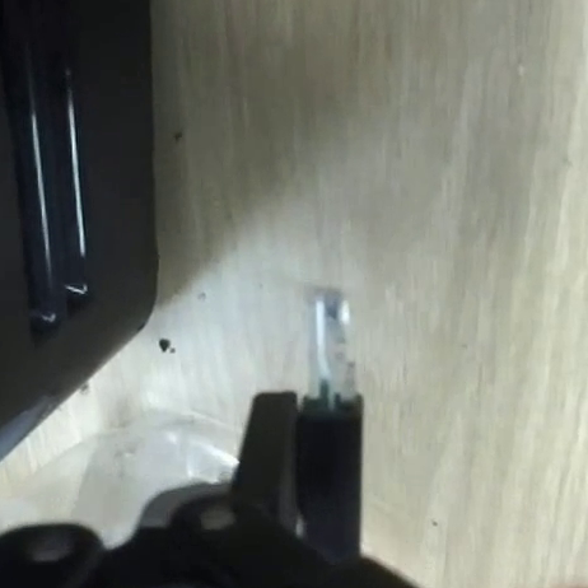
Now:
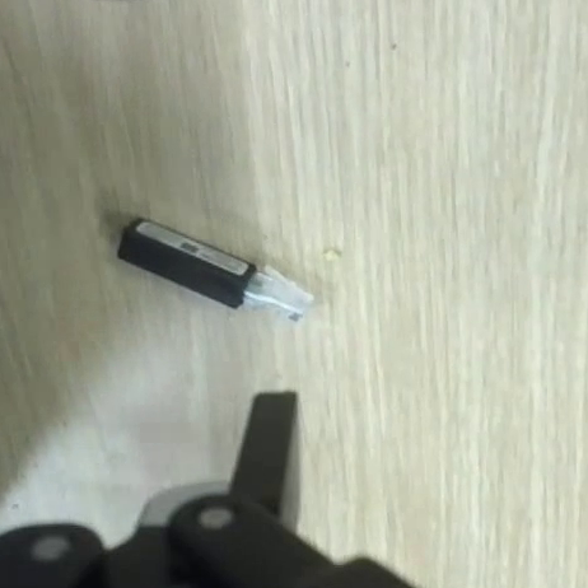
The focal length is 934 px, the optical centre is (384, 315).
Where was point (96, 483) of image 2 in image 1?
[301, 280]
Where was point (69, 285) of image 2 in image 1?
[318, 8]
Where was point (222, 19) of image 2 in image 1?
out of view
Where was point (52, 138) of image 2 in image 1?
out of view
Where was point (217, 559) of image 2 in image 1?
on the gripper
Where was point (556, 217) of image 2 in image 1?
out of view
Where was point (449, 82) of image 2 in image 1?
out of view
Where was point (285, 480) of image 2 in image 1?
on the gripper
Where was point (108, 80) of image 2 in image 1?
out of view
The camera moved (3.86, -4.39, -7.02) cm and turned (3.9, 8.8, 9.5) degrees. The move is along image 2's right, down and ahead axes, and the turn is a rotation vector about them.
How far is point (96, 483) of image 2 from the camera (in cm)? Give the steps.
Same point in image 1: (301, 280)
Lens distortion: small
Corrected for the turn = (301, 280) rotated by (-3.9, -8.8, -9.5) degrees = (154, 370)
Shift in y = 370 - 483 = -113 px
Pixels from centre = 370 - 315 = 55 px
Depth = (focal length * move down - pixels from centre * move ahead) / shift = (934 * (-4.39) - 55 * (-7.02)) / (-113) = (-4100.26 - (-386.1)) / (-113) = -3714.16 / (-113) = 32.9 cm
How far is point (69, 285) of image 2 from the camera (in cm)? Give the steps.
Same point in image 1: (318, 8)
Lens distortion: small
Corrected for the turn = (318, 8) rotated by (-3.9, -8.8, -9.5) degrees = (129, 97)
Shift in y = 97 - 285 = -188 px
Pixels from centre = 97 - 315 = -218 px
Depth = (focal length * move down - pixels from centre * move ahead) / shift = (934 * (-4.39) - (-218) * (-7.02)) / (-188) = (-4100.26 - 1530.36) / (-188) = -5630.62 / (-188) = 30.0 cm
